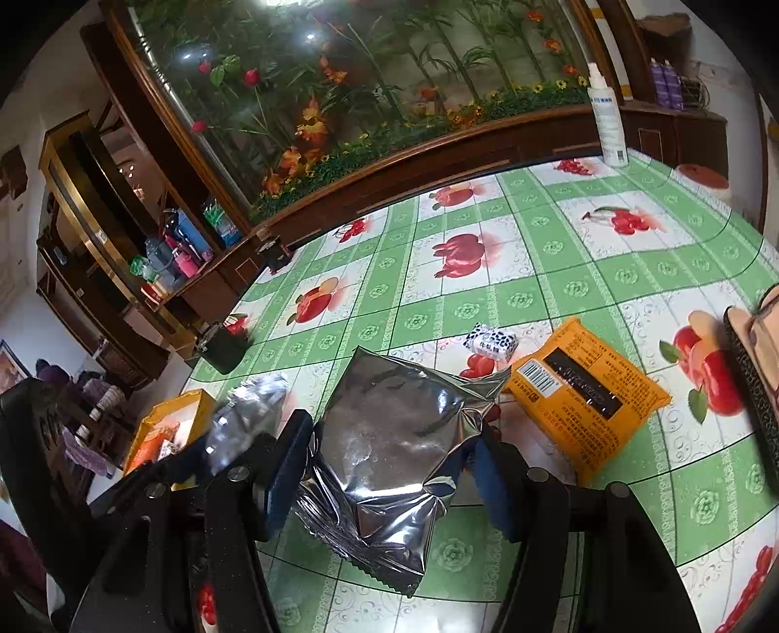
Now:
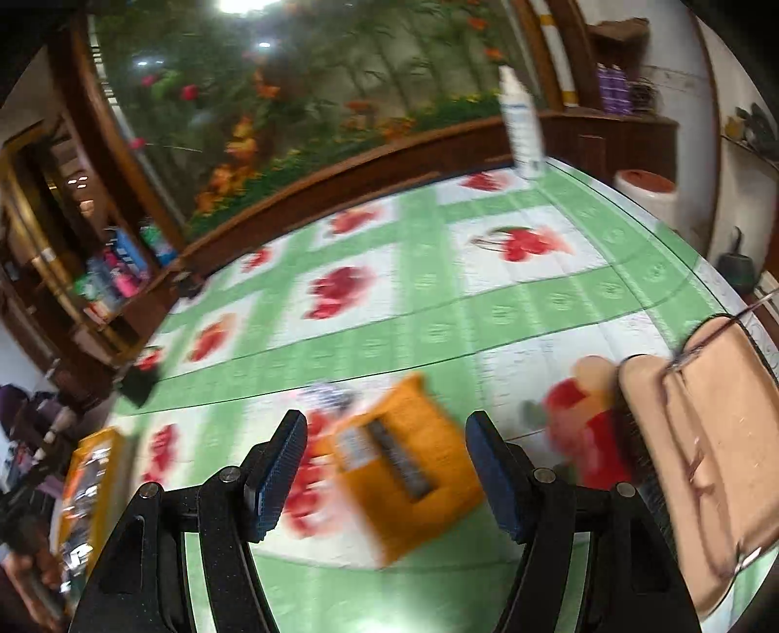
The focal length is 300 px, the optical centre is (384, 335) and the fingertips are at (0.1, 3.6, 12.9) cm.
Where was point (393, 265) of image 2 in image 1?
[515, 233]
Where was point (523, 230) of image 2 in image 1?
[623, 210]
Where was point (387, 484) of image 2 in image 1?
[580, 405]
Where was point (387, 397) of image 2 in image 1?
[558, 334]
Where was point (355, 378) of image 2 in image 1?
[509, 325]
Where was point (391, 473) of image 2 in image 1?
[581, 395]
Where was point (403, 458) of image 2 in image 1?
[588, 382]
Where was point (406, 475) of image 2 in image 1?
[595, 395]
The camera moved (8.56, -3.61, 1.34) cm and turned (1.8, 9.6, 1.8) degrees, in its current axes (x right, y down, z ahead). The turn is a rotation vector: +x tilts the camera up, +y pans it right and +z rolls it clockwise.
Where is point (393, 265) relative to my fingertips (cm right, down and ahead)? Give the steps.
In image 1: (515, 233)
Lens distortion: too large to triangulate
Estimated depth ≈ 31.9 cm
Right of the camera ≈ 0.9 cm
Down from the camera ≈ -7.7 cm
Offset = (right, down, depth) − fingertips = (0.9, -7.7, 31.9) − (0.1, 3.6, 12.9) = (0.8, -11.3, 19.0) cm
If I closed now, would that point be between the fingertips? no
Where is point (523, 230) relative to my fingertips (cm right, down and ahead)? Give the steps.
In image 1: (623, 210)
Lens distortion: too large to triangulate
Estimated depth ≈ 28.1 cm
Right of the camera ≈ 14.8 cm
Down from the camera ≈ -11.2 cm
Offset = (right, down, depth) − fingertips = (14.8, -11.2, 28.1) − (0.1, 3.6, 12.9) = (14.7, -14.8, 15.2) cm
If I closed now, would that point be between the fingertips? no
